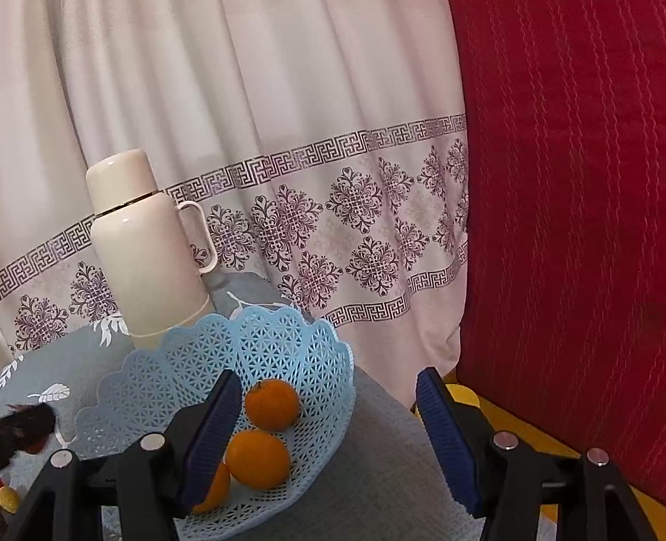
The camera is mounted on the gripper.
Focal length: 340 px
Work out how far pixel (522, 535) is from the camera's viewpoint. Report lengths in centimetres.
Answer: Approx. 4 centimetres.
Tell me how much more distant pixel (270, 13) is than pixel (192, 376). Report lengths in centimetres.
Answer: Approx. 30 centimetres.
Pixel (161, 474) — depth? Report lengths in centimetres.
Answer: Approx. 6 centimetres.
How far off is pixel (176, 73) from whoever took this picture? Report lengths in centimetres.
Answer: Approx. 52 centimetres.
Give me the range from the camera to pixel (340, 66). Report lengths in centimetres.
Answer: Approx. 64 centimetres.
Can you tell how far pixel (458, 519) is from the camera? Report lengths in centimetres.
Answer: Approx. 13 centimetres.
Estimate the distance that separates pixel (458, 519) and pixel (522, 535). Report lengths in centimetres.
Answer: Approx. 12 centimetres.
Not the pixel distance, the real one: how far is pixel (192, 376) from pixel (270, 13)? Report lengths in centimetres.
Answer: Approx. 73 centimetres.
